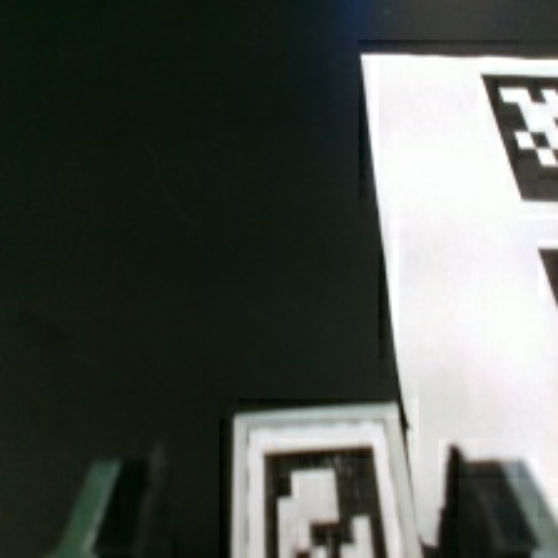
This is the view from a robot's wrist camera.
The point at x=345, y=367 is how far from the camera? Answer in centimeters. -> Maybe 11.3 centimeters.
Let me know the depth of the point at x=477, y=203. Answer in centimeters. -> Maybe 14.1 centimeters.
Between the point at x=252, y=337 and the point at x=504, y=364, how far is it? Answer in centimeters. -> Just about 7.3 centimeters.
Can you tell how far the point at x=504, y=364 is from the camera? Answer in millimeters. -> Estimated at 114 millimeters.
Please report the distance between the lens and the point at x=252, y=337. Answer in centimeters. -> Estimated at 11.8 centimeters.
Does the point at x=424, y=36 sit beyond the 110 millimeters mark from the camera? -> yes
